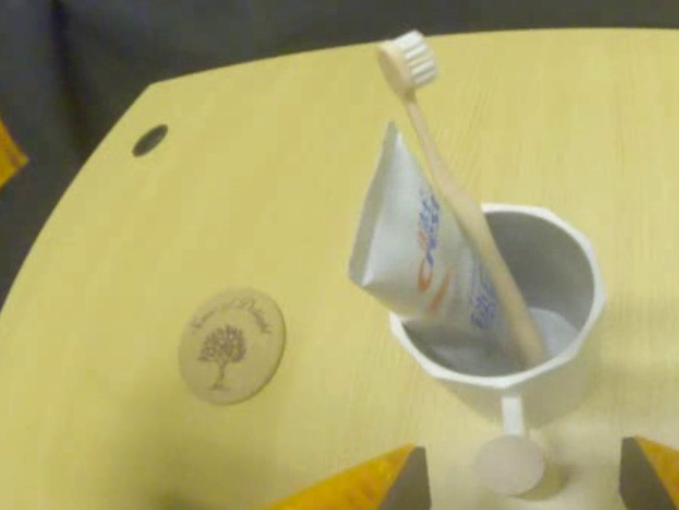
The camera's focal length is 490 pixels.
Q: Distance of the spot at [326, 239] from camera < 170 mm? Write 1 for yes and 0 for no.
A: 0
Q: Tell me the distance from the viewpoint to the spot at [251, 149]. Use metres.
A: Maybe 0.478 m.
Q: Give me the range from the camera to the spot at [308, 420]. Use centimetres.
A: Roughly 28.8 cm.
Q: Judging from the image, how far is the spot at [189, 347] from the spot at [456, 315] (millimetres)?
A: About 256 mm apart.
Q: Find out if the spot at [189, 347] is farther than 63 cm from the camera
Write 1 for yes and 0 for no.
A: 0
